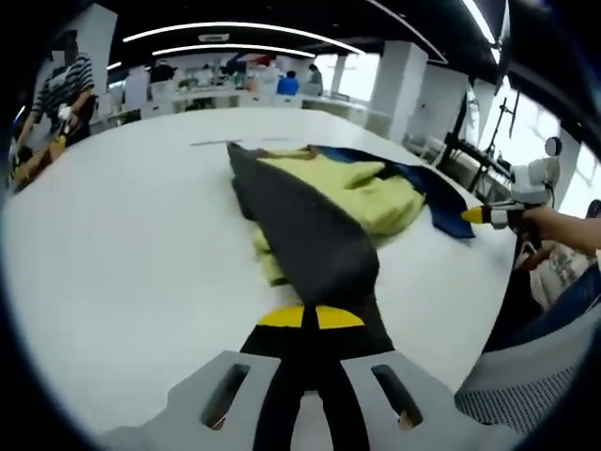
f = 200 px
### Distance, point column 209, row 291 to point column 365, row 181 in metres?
0.280

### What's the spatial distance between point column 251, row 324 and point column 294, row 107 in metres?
2.573

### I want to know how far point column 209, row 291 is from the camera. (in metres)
0.142

